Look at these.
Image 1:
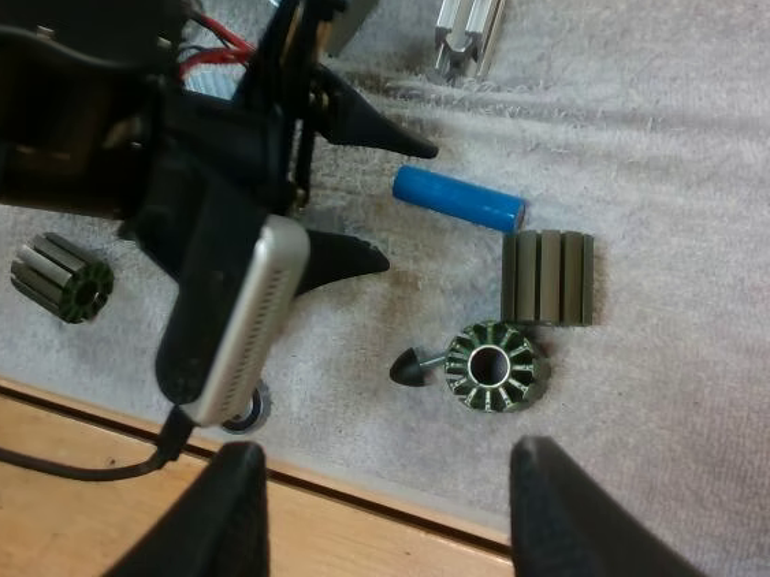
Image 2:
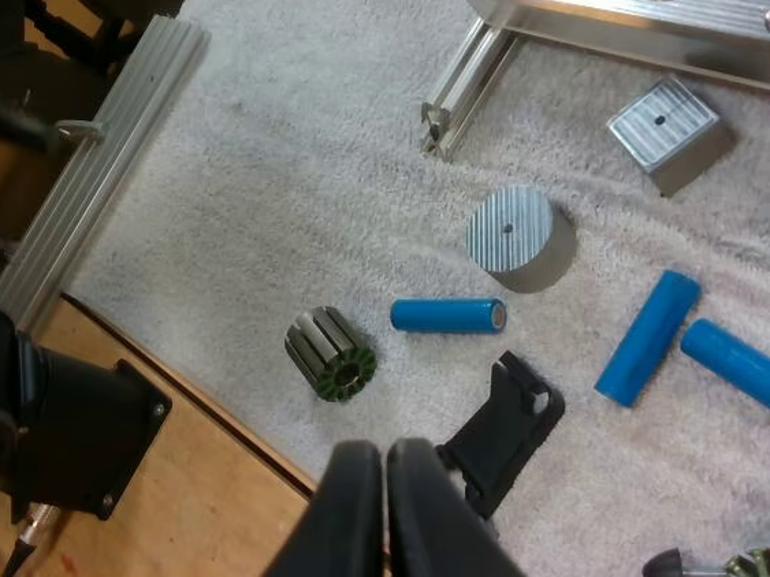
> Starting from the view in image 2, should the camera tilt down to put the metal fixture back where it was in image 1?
No.
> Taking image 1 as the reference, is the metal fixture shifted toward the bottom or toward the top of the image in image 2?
Toward the top.
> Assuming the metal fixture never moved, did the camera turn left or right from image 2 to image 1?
Right.
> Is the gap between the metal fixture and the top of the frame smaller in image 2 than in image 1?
Yes.
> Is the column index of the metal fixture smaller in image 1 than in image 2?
Yes.
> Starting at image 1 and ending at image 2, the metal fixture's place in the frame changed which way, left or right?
Right.
